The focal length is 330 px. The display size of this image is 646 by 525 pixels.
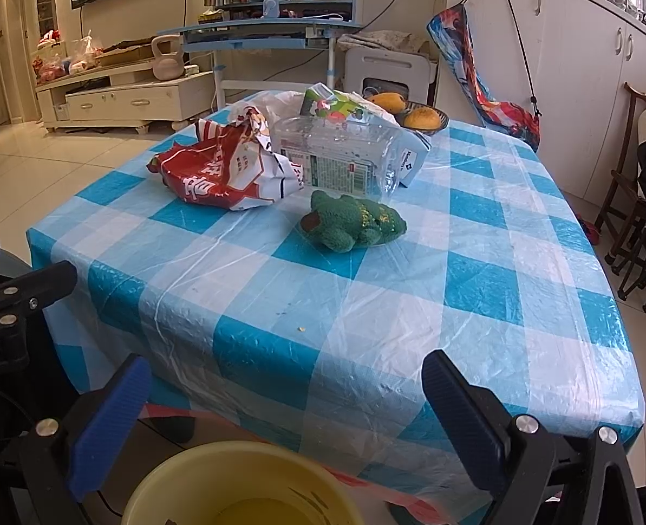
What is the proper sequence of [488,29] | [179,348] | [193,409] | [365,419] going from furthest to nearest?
[488,29] → [193,409] → [179,348] → [365,419]

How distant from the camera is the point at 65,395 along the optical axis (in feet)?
0.827

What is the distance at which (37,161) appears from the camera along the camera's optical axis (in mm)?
1420

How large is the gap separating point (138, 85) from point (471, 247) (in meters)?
1.811

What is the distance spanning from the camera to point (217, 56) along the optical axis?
1378 mm

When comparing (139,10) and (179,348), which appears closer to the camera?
(179,348)

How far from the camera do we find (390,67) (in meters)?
1.155

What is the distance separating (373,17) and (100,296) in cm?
157.7

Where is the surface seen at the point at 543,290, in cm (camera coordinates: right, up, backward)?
(15.5, -1.9, -19.5)

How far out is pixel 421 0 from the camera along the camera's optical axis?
108.8 centimetres

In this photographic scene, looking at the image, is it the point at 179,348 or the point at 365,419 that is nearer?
the point at 365,419

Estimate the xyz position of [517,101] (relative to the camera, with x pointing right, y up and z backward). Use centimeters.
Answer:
(78.7, 62.6, -103.6)

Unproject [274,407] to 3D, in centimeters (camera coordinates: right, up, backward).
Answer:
(-2.7, -8.5, -18.2)

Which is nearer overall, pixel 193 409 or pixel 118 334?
pixel 118 334

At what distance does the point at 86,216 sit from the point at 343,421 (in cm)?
25.2

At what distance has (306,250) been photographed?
0.701 ft

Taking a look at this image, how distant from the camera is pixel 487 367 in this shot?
0.149 metres

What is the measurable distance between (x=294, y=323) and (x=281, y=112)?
0.257m

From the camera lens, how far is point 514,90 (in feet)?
3.342

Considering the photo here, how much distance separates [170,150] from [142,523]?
0.350 m

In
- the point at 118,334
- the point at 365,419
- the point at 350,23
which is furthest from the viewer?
the point at 350,23

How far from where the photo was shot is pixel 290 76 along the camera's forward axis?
4.854 feet
